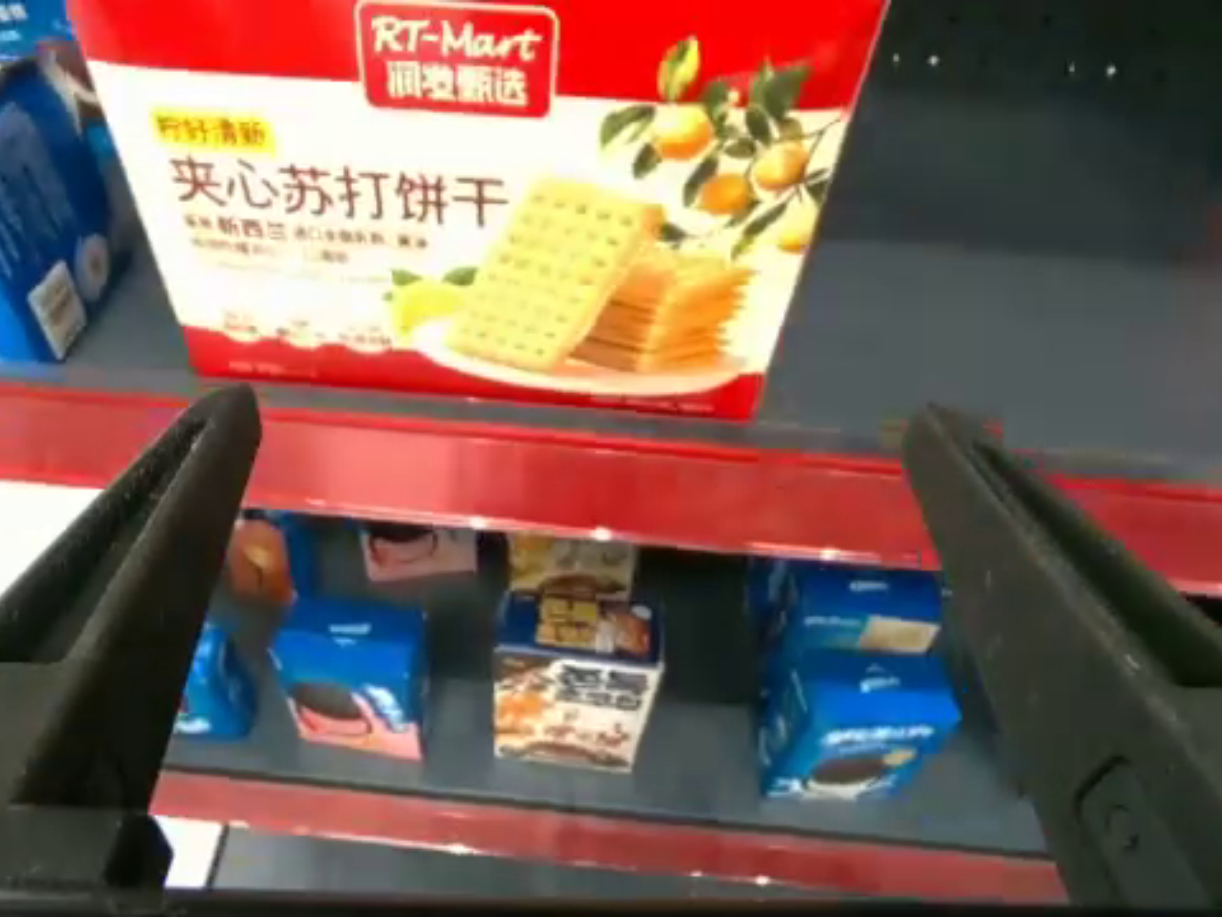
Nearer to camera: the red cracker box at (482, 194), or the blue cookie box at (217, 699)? The red cracker box
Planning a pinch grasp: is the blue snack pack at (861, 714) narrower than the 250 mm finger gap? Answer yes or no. Yes
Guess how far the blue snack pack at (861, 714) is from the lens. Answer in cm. 53.6 cm
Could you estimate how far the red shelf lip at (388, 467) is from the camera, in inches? 12.2 in
